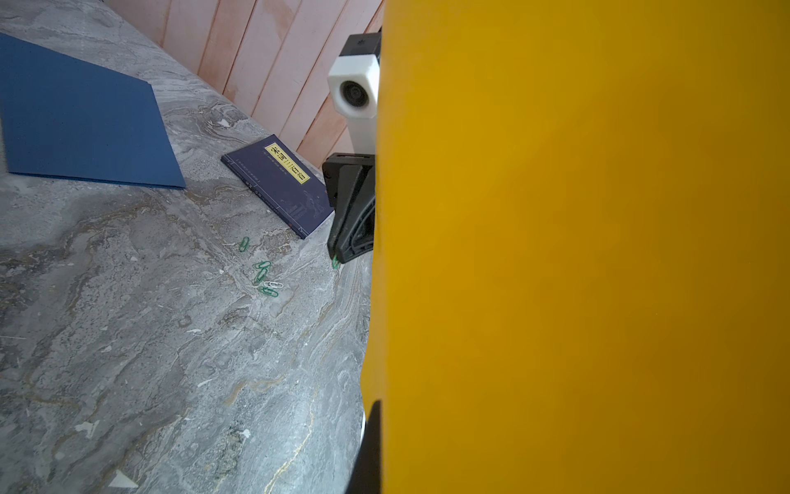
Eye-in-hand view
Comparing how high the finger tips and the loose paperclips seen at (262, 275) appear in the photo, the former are lower.
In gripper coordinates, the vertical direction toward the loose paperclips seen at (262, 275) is down.
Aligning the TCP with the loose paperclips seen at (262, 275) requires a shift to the left.
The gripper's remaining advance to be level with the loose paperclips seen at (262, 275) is 0.275 m.
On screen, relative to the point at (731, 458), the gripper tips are higher.
